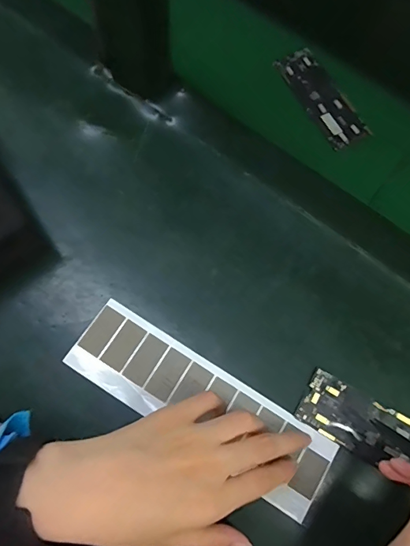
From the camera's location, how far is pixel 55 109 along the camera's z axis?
16.23 inches

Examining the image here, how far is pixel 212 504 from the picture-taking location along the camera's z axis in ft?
0.852

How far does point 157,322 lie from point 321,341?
0.138 meters

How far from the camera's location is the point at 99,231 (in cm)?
38.2

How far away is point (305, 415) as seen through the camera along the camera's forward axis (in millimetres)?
333

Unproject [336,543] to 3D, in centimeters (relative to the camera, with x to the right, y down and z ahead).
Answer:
(9.6, 19.6, 30.6)

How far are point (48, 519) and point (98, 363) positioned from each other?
126mm

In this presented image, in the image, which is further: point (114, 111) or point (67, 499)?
point (114, 111)

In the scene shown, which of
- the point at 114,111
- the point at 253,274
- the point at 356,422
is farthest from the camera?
the point at 114,111

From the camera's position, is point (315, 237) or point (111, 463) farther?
point (315, 237)

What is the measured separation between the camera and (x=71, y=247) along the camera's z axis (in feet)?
1.225

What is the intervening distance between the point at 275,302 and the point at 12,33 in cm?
38.5

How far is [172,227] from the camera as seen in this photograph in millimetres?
386

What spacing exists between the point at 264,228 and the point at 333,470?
0.678ft

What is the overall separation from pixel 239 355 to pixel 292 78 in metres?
0.288

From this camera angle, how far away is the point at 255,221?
0.389m

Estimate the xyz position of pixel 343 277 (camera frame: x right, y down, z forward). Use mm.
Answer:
(121, 4, 369)

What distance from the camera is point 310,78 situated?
434 mm

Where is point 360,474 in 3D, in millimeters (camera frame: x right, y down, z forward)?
(117, 153, 319)

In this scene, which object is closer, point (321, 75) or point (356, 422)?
point (356, 422)

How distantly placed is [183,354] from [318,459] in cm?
13.2

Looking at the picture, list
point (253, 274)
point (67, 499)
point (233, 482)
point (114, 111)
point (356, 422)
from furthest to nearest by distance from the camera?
1. point (114, 111)
2. point (253, 274)
3. point (356, 422)
4. point (233, 482)
5. point (67, 499)

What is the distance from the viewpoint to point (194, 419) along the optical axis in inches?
11.31
